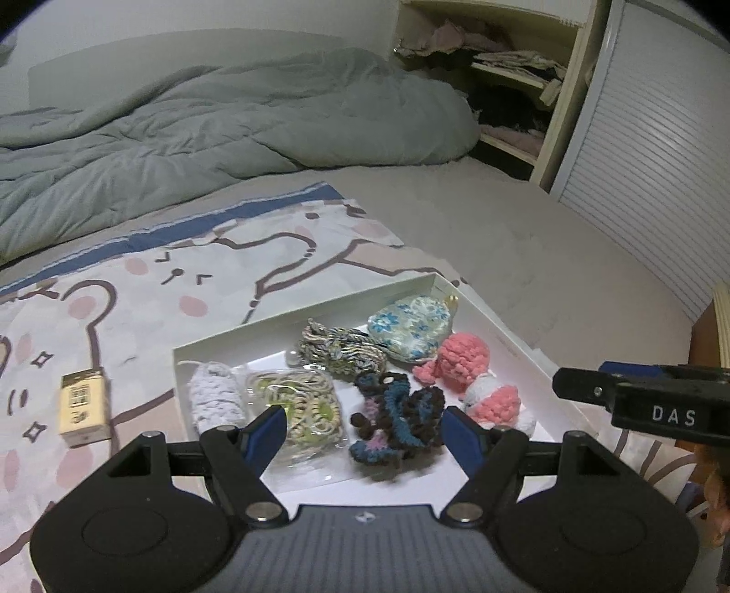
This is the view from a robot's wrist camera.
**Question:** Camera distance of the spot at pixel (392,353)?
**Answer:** approx. 0.344 metres

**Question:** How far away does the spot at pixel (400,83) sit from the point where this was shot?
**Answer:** approx. 0.921 metres

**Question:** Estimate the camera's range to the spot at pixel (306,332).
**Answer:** approx. 0.329 metres

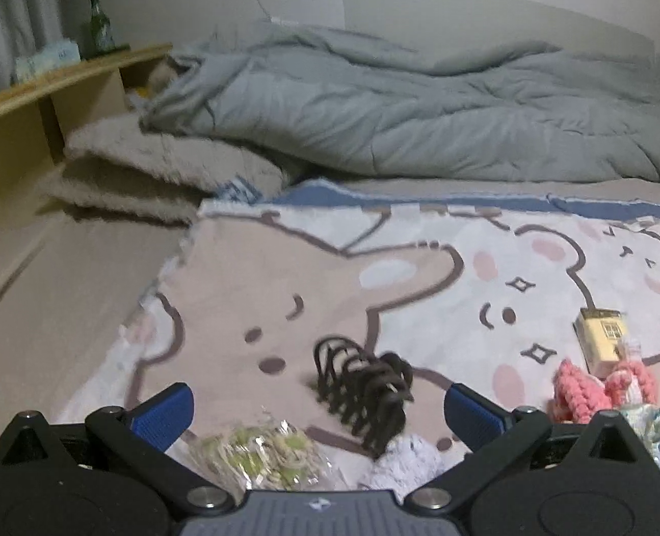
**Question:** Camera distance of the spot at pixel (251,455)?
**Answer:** approx. 0.228 metres

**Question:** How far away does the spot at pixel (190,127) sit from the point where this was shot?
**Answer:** approx. 0.576 metres

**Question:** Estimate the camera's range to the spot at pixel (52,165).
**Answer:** approx. 0.836 metres

